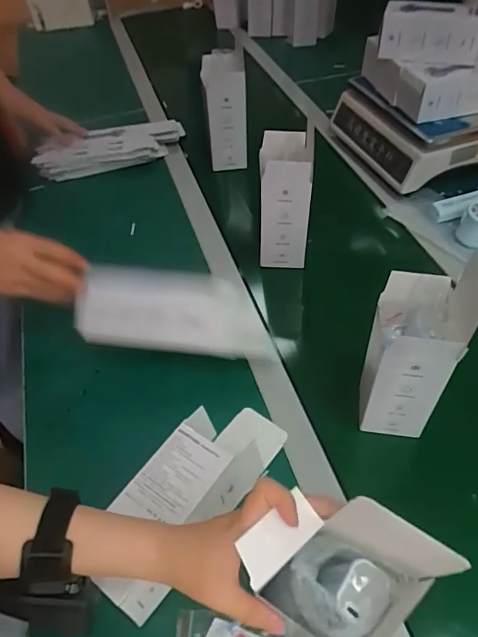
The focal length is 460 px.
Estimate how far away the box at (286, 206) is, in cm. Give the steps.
Opposite edges: (286, 131), (286, 268)
True size ≈ 21.2 cm
Size in pixels = 268 - 131 = 137 px
Distance from the camera = focal length × true size / size in pixels = 460 × 21.2 / 137 = 71.2 cm
